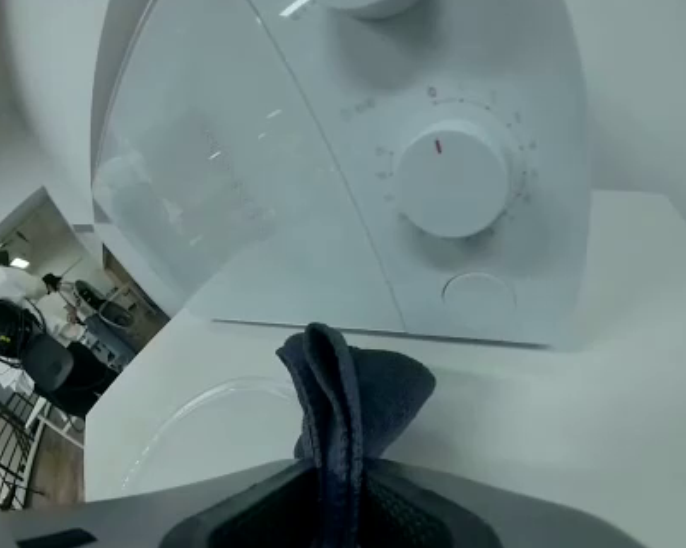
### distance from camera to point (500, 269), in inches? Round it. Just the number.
4

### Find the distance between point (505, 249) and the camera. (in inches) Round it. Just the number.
4

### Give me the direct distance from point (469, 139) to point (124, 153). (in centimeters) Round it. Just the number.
26

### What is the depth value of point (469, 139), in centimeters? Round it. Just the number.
8

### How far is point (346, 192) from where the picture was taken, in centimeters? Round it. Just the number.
12

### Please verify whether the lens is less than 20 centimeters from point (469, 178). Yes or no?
yes

